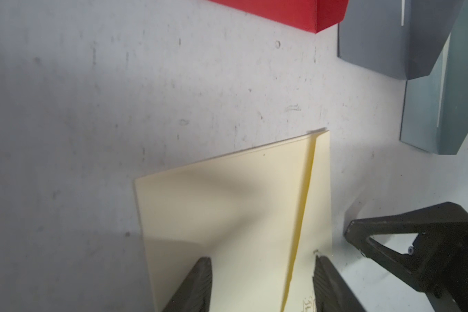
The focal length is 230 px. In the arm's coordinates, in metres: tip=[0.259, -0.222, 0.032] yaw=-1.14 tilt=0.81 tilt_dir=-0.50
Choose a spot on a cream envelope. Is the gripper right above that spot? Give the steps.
Cream envelope: at (239, 208)
Spot straight below the gripper: (228, 246)
Offset right in the image ~ 0.006 m
Offset up in the image ~ 0.015 m
Image right, in the arm's axes = (cos(yaw), sin(yaw)) = (cos(-1.14), sin(-1.14)) = (0.418, -0.909)
Image up, in the arm's axes = (-sin(yaw), cos(yaw)) = (0.909, 0.418)
Move = offset right * image right + offset up * image up = 0.006 * (0.418, -0.909) + 0.015 * (0.909, 0.418) = (0.016, 0.001) m
Goal = tip + move = (0.259, -0.222) + (0.016, 0.001) = (0.275, -0.221) m
Distance to move = sqrt(0.016**2 + 0.001**2) = 0.016 m
Lined up (within 0.02 m)? 0.016 < 0.02, so yes
